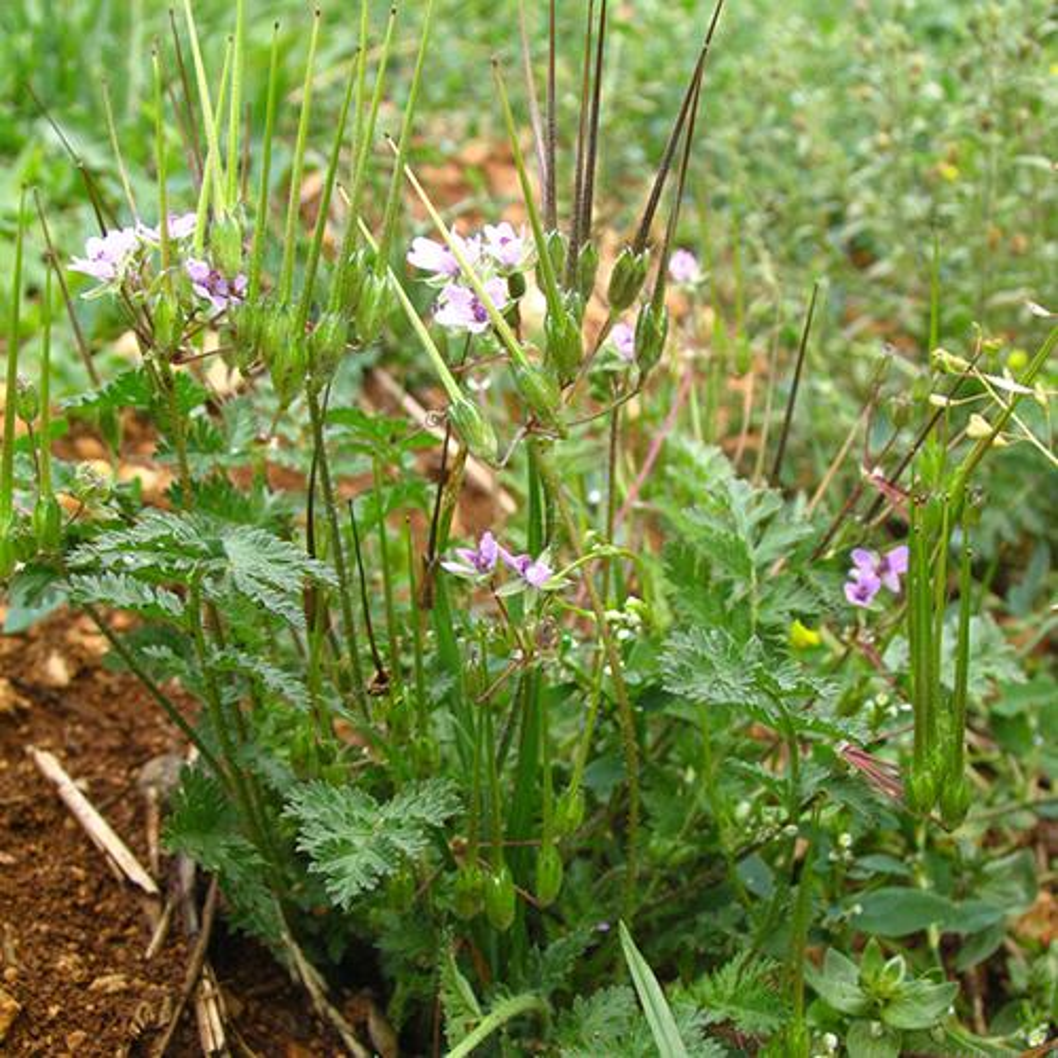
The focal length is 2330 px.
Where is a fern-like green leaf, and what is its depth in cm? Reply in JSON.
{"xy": [367, 832], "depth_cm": 46.4}
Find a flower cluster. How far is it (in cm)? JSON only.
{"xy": [144, 240], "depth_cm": 46.5}
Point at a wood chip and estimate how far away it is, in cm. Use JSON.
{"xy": [94, 822], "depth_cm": 56.6}
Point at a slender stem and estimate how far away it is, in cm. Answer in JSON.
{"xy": [616, 682], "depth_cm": 47.0}
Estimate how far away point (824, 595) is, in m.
0.533
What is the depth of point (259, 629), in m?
0.517
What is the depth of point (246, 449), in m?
0.539
